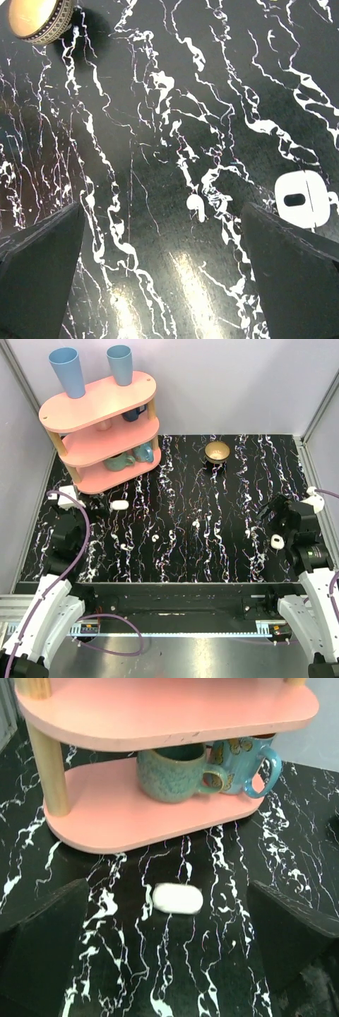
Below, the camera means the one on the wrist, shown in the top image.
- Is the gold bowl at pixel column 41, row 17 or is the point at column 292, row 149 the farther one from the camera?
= gold bowl at pixel column 41, row 17
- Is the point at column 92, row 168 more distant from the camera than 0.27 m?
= Yes
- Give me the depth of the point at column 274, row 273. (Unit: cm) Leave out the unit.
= 10.5
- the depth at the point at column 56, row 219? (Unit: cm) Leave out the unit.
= 11.6
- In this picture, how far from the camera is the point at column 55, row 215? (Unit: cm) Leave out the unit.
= 12.1
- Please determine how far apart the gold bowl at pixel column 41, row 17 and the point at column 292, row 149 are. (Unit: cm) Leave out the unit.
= 38.0
